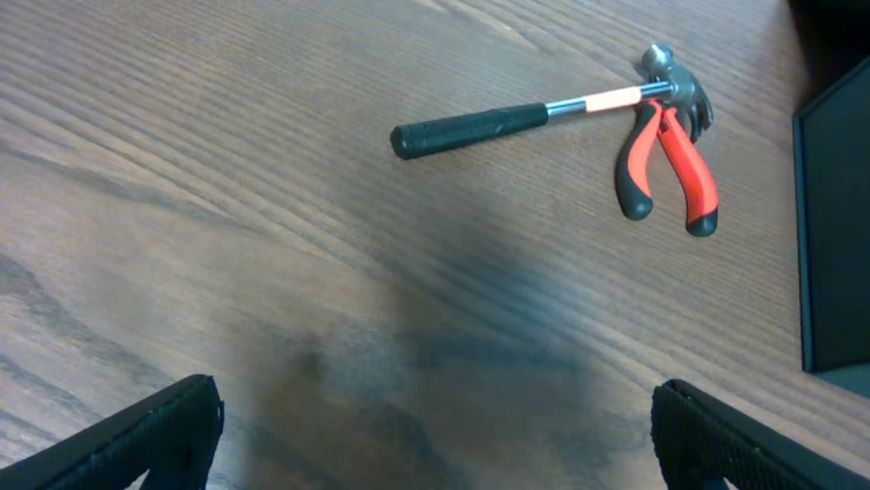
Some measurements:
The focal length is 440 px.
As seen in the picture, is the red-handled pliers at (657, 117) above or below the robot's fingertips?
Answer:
The red-handled pliers at (657, 117) appears above the robot's fingertips in the picture.
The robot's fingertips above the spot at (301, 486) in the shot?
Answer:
Yes.
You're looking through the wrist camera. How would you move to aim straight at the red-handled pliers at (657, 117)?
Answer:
That's 12.2 cm right and 2.9 cm up.
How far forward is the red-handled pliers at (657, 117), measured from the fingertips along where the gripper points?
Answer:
Around 18.1 cm forward.
